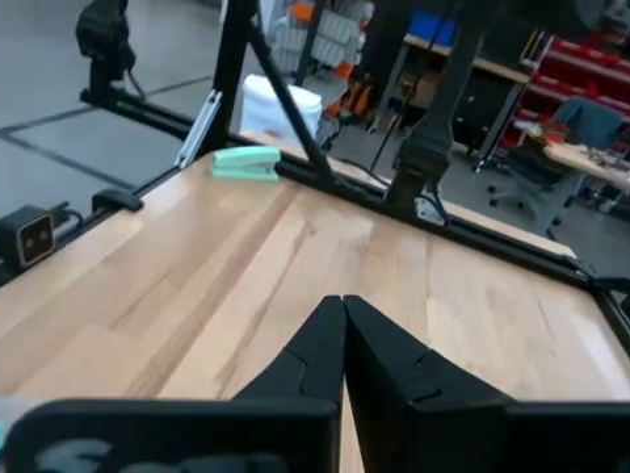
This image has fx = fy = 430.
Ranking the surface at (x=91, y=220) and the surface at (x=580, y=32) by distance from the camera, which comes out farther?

surface at (x=91, y=220)

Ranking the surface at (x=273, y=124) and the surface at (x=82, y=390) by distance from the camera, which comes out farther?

surface at (x=273, y=124)

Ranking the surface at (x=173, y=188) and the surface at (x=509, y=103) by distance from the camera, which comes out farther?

surface at (x=509, y=103)

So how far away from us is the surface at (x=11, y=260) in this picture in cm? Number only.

38.9

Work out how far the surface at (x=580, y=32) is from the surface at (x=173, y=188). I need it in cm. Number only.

51.8

